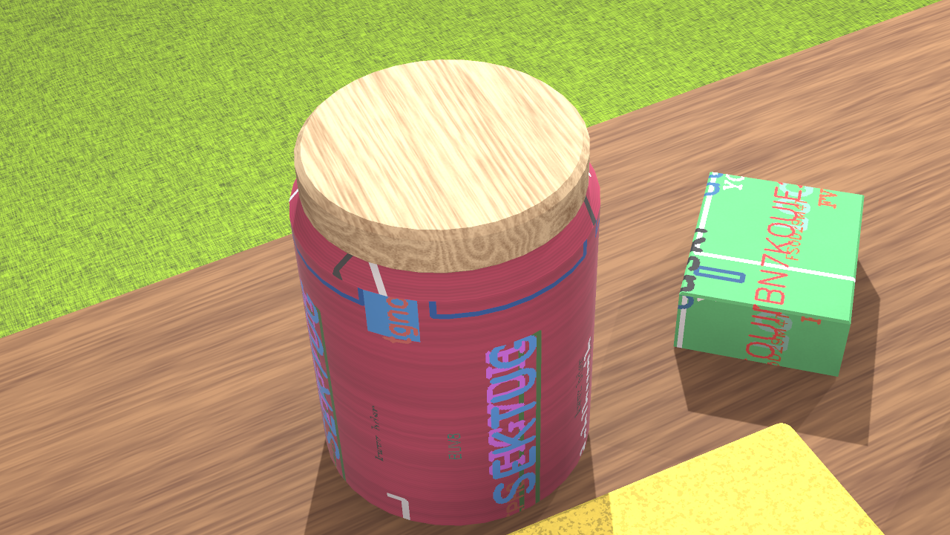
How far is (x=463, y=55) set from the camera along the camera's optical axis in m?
2.22

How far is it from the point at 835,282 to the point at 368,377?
7.03 inches

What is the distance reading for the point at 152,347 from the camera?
47.2 centimetres

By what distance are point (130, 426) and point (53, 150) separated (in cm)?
171.4

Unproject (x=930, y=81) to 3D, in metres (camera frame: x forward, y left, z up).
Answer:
(0.584, -0.208, 0.085)

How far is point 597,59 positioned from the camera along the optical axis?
219.8 centimetres

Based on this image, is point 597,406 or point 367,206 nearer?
point 367,206

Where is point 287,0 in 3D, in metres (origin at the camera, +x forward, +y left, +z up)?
(2.370, 0.347, 0.494)

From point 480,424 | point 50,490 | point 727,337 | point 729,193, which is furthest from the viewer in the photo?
point 729,193

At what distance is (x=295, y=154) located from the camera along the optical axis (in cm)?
35.4

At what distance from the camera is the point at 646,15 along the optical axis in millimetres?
2296

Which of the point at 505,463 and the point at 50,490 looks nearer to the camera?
the point at 505,463

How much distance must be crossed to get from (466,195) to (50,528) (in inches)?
7.30

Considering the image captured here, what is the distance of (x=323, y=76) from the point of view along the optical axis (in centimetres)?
218.1

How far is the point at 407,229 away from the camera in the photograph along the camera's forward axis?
1.074ft

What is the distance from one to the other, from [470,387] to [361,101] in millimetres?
88

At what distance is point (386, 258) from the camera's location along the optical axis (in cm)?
33.4

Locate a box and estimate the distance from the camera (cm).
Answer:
[771,273], 45.2 cm
